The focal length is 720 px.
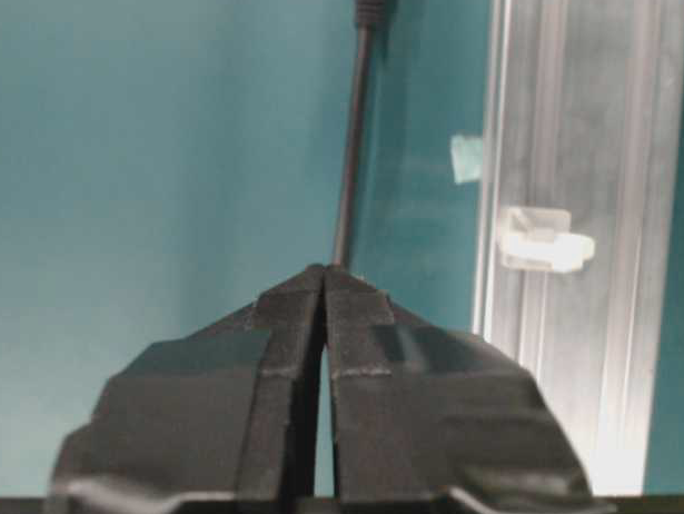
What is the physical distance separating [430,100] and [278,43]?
0.06 m

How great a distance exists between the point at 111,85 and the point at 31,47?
0.103 ft

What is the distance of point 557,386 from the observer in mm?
253

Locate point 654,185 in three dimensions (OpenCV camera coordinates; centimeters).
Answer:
(10.3, -2.4, 24.0)

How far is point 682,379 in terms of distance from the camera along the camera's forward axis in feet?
0.90

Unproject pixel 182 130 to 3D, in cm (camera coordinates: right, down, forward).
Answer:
(-5.9, -4.6, 26.6)

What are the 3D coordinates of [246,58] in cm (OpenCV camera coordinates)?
(-3.5, -7.2, 26.3)

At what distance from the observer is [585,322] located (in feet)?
0.81

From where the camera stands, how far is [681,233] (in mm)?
267

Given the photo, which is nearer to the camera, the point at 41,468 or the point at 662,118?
the point at 662,118

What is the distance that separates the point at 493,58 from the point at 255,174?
9.4 centimetres

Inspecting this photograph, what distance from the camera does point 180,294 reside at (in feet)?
0.90

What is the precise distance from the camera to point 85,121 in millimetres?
265

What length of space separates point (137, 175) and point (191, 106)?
0.107 feet

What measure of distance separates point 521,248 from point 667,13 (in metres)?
0.09

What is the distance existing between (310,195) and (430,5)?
0.265 feet

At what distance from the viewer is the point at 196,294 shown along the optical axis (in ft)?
0.90

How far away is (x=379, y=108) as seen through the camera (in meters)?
0.27

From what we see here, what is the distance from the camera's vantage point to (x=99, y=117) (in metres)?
0.27
